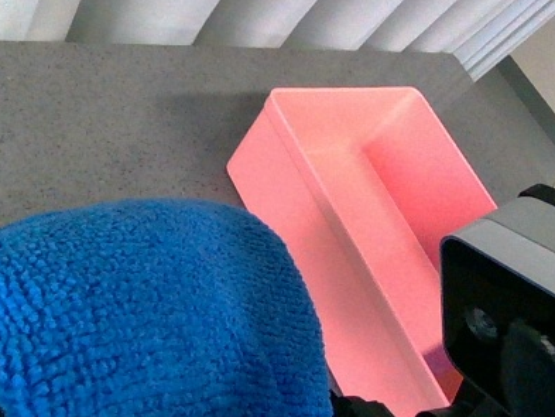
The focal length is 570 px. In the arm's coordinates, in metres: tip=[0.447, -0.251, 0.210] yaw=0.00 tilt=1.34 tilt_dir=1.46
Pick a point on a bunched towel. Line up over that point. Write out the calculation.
Bunched towel: pixel (105, 356)
Going straight down, the gripper lands at: (292, 347)
Error right in the image ≈ -0.033 m
Error up in the image ≈ -0.012 m
Image right, in the arm's axes = (cos(yaw), sin(yaw)) = (cos(0.00), sin(0.00)) = (1.000, 0.000)
Image up, in the arm's axes = (-sin(yaw), cos(yaw)) = (0.000, 1.000)
Move = error right × image right + error up × image up = -0.033 × (1.000, 0.000) + (-0.012) × (0.000, 1.000) = (-0.033, -0.012) m
Goal = tip + move = (0.447, -0.251) + (-0.033, -0.012) = (0.414, -0.263) m
Length of the move = √((-0.033)² + (-0.012)²) = 0.035 m
Lined up before the move (within 0.02 m)? 0.035 ≥ 0.02, so no
